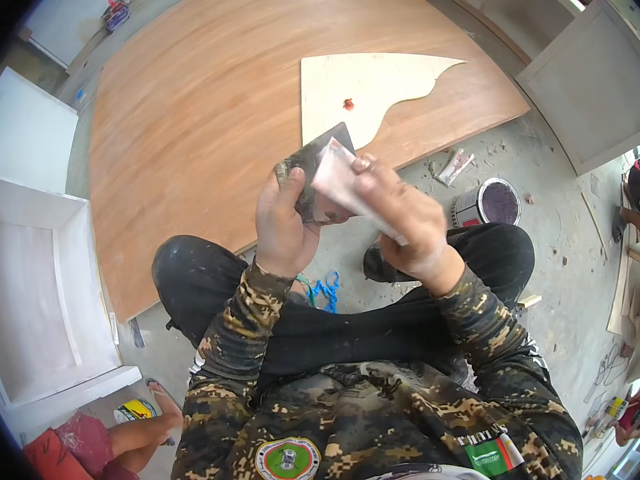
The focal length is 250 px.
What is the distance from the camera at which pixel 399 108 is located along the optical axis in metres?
0.684

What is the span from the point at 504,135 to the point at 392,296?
0.802 metres

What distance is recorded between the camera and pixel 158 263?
1.120ft

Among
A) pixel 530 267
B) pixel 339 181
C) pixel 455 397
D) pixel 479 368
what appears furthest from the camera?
pixel 530 267

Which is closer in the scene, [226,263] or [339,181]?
[339,181]

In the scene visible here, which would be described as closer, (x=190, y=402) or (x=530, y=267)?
(x=190, y=402)

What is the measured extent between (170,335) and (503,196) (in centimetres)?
135.3

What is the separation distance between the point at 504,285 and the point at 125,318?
1.178 m

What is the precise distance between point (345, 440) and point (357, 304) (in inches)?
23.60

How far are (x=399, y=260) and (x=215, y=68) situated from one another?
995 millimetres

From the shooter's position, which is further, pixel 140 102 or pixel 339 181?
pixel 140 102

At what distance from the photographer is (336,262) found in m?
0.784

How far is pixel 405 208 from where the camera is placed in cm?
19.5

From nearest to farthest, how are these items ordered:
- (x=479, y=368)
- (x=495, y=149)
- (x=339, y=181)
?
(x=339, y=181)
(x=479, y=368)
(x=495, y=149)

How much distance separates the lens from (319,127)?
71.3 cm

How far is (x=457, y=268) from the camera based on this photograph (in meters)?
0.270

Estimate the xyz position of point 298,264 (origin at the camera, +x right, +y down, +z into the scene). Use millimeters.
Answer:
(-26, 30, 295)

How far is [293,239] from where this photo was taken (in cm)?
26.9

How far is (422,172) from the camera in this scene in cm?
77.8

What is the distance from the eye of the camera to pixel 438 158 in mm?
776

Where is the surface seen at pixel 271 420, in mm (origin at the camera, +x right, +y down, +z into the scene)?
(-58, 204, 221)

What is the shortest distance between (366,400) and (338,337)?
135 millimetres

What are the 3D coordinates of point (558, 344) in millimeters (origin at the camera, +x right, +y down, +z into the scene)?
(1042, 472, 623)
